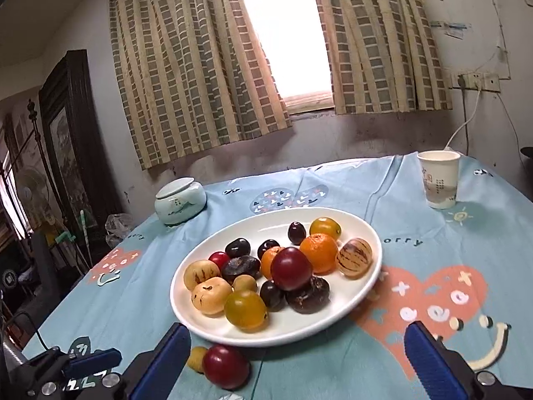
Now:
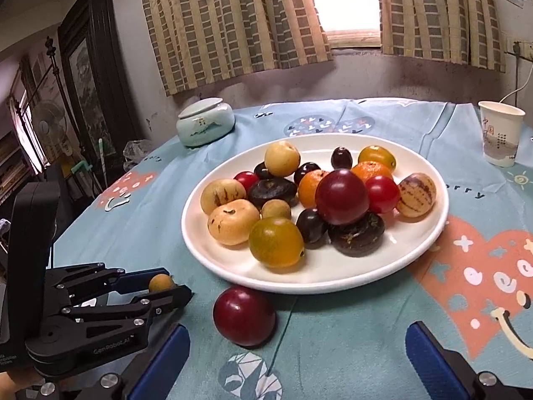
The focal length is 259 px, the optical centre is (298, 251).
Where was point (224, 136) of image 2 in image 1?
[198, 213]
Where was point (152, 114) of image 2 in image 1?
[130, 187]
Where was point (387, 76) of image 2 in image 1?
[343, 134]
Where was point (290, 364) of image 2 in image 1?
[264, 399]
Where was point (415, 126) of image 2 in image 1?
[364, 187]
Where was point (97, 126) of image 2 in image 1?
[78, 198]
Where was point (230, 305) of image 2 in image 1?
[214, 358]
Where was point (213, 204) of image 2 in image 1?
[194, 282]
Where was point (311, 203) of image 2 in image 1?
[269, 276]
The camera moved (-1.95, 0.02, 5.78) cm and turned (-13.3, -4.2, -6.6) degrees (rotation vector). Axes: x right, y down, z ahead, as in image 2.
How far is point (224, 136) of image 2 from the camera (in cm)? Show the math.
Same point in image 1: (198, 213)
Lens distortion: too large to triangulate
Estimated depth ≈ 52.3 cm
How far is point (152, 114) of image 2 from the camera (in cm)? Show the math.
Same point in image 1: (130, 187)
Lens distortion: too large to triangulate
Estimated depth ≈ 125.1 cm
